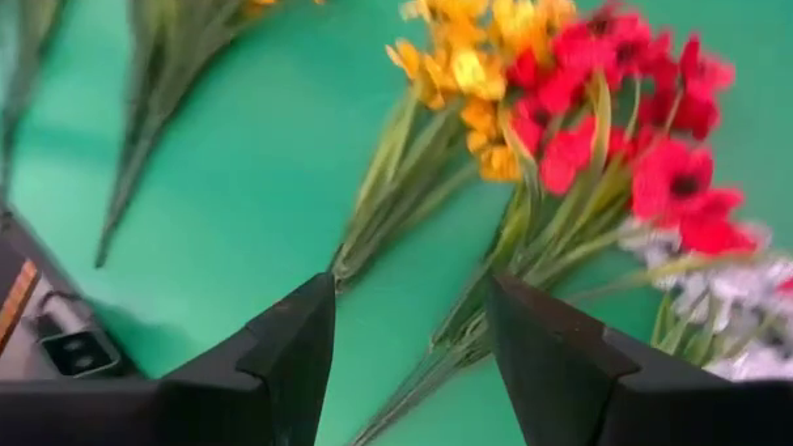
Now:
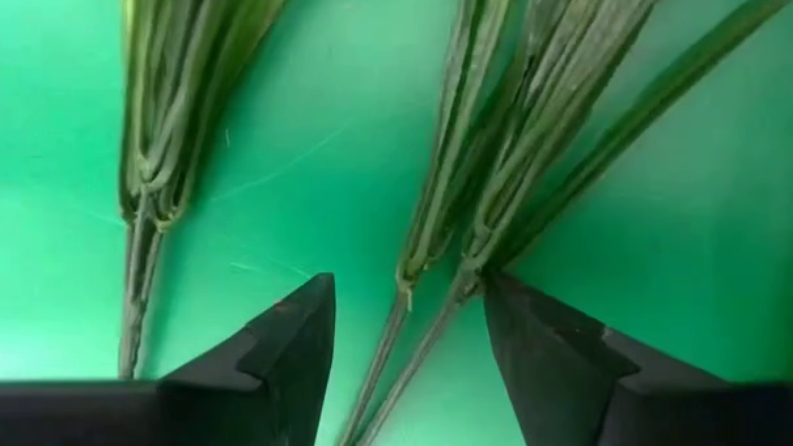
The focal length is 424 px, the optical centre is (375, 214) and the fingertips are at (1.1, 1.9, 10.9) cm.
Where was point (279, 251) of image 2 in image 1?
[380, 321]
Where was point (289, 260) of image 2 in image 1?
[381, 327]
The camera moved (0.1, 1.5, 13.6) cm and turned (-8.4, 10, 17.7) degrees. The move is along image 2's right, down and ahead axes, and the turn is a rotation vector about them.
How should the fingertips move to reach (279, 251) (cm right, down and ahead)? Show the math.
Match in image 1: (380, 321)
Lens distortion: small
Without the rotation = (380, 321) rotated by (8.4, -10, -17.7) degrees = (330, 263)
Shift in x = 330 - 279 = 51 px
Pixels from centre = 330 - 375 = -45 px
Depth = (focal length · move right - pixels from centre · move ahead) / shift = (424 · 0.1 - (-45) · 13.6) / 51 = (42.4 - (-612)) / 51 = 654.4 / 51 = 12.8 cm
Right of the camera = (x - centre x) · depth / focal length = (279 - 375) · 12.8 / 424 = -2.9 cm
Down from the camera = (y - centre y) · depth / focal length = (251 - 214) · 12.8 / 424 = 1.1 cm
From the fingertips = (right, down, depth) - fingertips = (-2.9, 1.1, 12.8) - (1.1, 1.9, 10.9) = (-4.0, -0.8, 1.9) cm
Would the fingertips close on that exact spot? no
